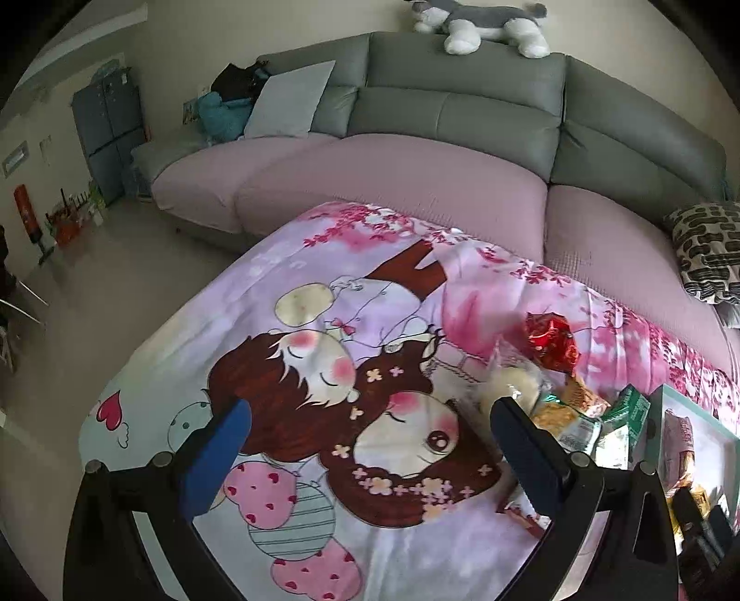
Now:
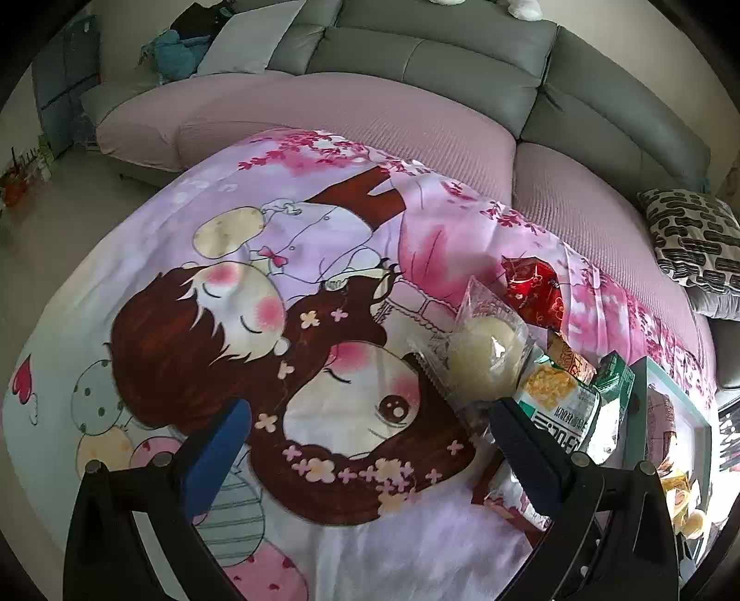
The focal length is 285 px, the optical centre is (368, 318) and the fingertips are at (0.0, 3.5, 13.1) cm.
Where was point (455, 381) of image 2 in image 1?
[483, 419]
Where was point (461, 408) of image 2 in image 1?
[488, 440]
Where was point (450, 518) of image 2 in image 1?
[479, 525]
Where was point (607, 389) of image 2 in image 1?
[615, 418]
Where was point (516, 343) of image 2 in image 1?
[530, 387]
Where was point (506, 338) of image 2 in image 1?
[522, 384]
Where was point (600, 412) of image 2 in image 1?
[605, 438]
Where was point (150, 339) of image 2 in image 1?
[244, 388]
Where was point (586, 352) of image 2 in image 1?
[603, 389]
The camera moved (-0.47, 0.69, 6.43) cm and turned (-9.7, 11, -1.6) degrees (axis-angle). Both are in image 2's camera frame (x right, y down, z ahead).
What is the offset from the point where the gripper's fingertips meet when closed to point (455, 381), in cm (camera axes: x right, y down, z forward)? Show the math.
Match in image 1: (483, 419)
Lens distortion: too large to triangulate
Estimated depth ≈ 17.1 cm
Right of the camera ≈ 5.5 cm
Down from the camera ≈ 4.0 cm
Offset = (right, down, depth) − fingertips = (5.5, 4.0, 17.1) − (0.0, 3.5, 13.1) = (5.5, 0.5, 4.0) cm
Between the fingers? no
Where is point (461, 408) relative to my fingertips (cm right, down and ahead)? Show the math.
Match in image 1: (488, 440)
Lens distortion: too large to triangulate
Estimated depth ≈ 17.2 cm
Right of the camera ≈ 6.1 cm
Down from the camera ≈ 5.9 cm
Offset = (right, down, depth) − fingertips = (6.1, 5.9, 17.2) − (0.0, 3.5, 13.1) = (6.1, 2.4, 4.1) cm
Between the fingers? no
